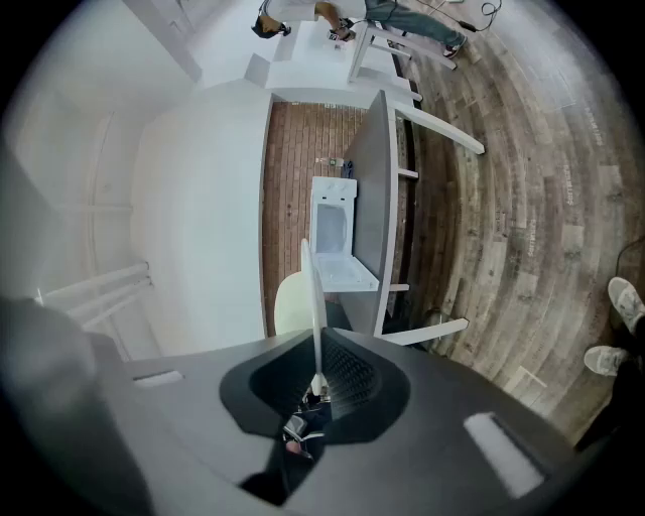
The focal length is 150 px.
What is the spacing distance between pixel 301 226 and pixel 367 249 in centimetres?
76.8

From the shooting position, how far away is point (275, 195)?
123.4 centimetres

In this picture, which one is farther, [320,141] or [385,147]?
[320,141]

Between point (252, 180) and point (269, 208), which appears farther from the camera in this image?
point (269, 208)

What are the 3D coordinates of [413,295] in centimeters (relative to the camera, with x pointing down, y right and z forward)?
(38.2, 89.2, 134.0)

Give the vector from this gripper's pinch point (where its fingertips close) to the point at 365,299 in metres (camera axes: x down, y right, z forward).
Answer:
(0.160, 0.217, 0.616)

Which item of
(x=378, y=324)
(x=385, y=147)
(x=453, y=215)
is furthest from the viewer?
(x=453, y=215)

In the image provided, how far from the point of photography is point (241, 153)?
1.013 meters

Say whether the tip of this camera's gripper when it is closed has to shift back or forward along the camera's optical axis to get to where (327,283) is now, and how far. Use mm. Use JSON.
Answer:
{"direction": "forward", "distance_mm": 413}

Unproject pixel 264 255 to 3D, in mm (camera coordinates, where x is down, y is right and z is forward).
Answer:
(-13, -531, 1330)

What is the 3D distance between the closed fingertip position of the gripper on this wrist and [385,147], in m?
0.653

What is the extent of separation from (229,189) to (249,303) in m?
0.999

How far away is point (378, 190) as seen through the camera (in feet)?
1.868

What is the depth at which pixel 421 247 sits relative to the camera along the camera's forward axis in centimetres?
126.8

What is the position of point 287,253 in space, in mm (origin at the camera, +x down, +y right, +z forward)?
(-31, -317, 1346)

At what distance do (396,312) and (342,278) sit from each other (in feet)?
4.425

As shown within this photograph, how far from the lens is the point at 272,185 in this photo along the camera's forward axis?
3.988 ft

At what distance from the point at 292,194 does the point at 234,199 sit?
489 millimetres

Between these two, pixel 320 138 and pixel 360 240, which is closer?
pixel 360 240

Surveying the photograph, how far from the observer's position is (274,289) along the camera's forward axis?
4.603ft

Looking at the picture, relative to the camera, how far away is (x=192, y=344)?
1324mm

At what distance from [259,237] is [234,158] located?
0.700m

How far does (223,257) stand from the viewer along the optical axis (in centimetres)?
117.1

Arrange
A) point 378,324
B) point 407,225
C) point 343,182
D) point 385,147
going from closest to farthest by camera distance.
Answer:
point 385,147 < point 378,324 < point 343,182 < point 407,225

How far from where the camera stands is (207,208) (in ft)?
3.530

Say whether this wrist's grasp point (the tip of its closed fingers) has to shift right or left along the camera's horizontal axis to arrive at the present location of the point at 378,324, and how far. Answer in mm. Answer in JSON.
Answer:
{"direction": "right", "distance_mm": 245}

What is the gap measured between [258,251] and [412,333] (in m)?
1.216
